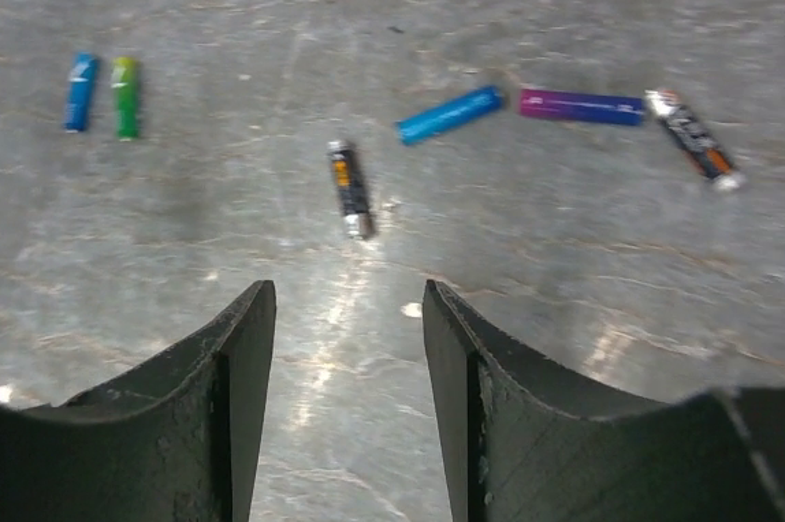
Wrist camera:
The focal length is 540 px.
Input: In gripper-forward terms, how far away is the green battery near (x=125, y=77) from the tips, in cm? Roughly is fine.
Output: About 15 cm
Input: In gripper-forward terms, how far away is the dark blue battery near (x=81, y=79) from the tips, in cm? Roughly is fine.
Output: About 16 cm
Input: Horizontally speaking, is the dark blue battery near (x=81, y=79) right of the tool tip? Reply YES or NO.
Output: NO
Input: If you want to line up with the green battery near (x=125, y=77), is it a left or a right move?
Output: Left
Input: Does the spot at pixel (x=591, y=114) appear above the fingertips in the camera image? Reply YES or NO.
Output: YES
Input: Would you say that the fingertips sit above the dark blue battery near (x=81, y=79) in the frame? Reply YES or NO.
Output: NO
